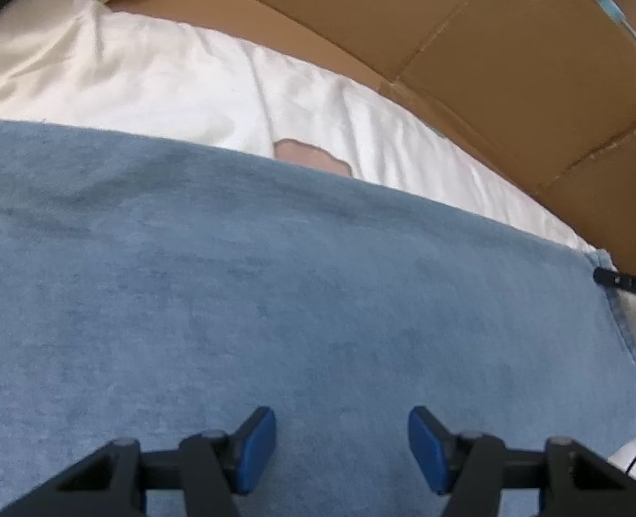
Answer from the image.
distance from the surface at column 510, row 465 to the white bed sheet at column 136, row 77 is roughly 26.9 centimeters
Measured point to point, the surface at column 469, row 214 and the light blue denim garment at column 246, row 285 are 20.1 centimeters apart.
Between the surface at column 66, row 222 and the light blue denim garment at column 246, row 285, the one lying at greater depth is the light blue denim garment at column 246, row 285.
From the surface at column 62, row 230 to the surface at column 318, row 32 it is 35.7 centimeters.
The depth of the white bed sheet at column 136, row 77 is 22.2 centimeters.
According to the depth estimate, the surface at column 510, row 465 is 8.1 centimeters from the camera.
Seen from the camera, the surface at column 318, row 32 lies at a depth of 40.1 centimeters.
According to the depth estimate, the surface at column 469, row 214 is 31.1 centimeters from the camera.
